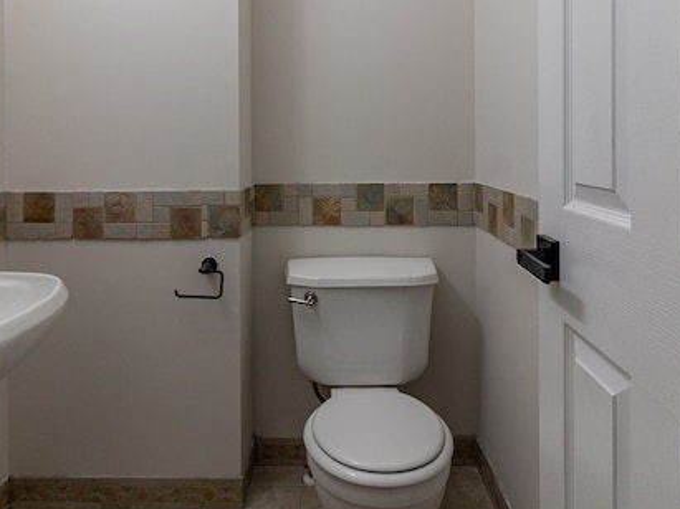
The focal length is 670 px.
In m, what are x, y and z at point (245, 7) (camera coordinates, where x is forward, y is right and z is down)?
(2.13, -0.30, -0.79)

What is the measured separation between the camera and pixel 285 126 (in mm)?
2293

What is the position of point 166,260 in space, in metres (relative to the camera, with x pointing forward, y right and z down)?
(2.06, -0.54, 0.02)

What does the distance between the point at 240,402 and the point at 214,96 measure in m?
0.95

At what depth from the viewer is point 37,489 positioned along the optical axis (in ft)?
6.84

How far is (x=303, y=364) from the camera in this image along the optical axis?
2092mm

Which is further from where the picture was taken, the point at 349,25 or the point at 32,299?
the point at 349,25

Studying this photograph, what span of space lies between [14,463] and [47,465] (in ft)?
0.34

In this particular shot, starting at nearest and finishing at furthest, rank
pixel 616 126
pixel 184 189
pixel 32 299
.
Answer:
pixel 616 126, pixel 32 299, pixel 184 189

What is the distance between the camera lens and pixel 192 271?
6.79 feet

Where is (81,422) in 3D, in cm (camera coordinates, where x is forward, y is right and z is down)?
(209, -81, 53)

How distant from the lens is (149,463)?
2.10m

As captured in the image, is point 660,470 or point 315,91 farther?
point 315,91

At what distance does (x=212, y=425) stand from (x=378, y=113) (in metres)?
1.16

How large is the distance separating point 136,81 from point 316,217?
73cm

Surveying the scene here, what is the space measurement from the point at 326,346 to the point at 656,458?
1.45 m

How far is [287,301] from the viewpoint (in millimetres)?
2333

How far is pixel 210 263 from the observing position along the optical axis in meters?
2.02

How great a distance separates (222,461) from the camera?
6.88ft

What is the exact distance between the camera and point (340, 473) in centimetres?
146

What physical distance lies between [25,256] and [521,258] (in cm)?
164

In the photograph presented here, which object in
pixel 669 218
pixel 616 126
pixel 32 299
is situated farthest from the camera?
pixel 32 299

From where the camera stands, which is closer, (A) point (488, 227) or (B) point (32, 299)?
(B) point (32, 299)
